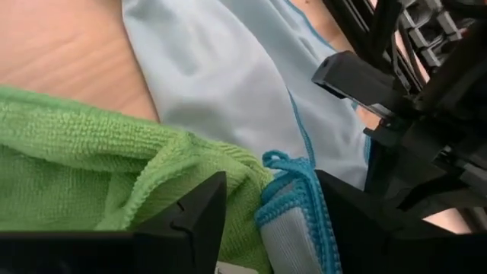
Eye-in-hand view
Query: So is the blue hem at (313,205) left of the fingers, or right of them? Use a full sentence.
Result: To center on the blue hem at (313,205), the arm must translate right.
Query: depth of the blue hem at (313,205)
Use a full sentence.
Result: Judging by eye, the blue hem at (313,205) is 0.094 m from the camera.
